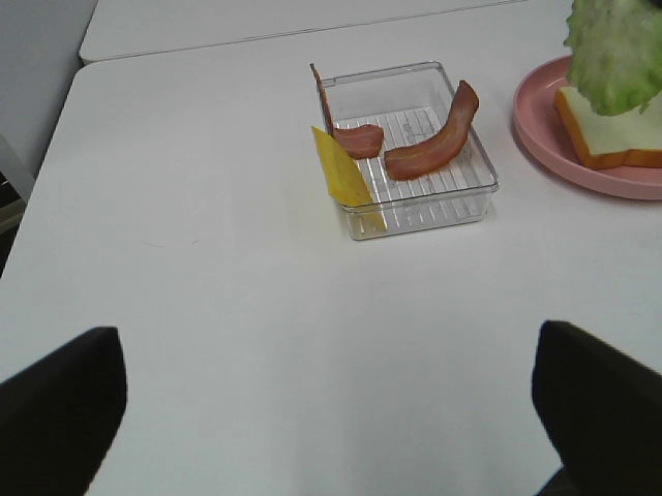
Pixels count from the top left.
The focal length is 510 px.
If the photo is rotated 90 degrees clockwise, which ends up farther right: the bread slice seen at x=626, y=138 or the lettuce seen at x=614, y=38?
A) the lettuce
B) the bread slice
A
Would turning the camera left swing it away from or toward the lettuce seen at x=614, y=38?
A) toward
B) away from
B
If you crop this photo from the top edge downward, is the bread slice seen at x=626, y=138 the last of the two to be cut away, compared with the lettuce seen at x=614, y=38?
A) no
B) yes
B
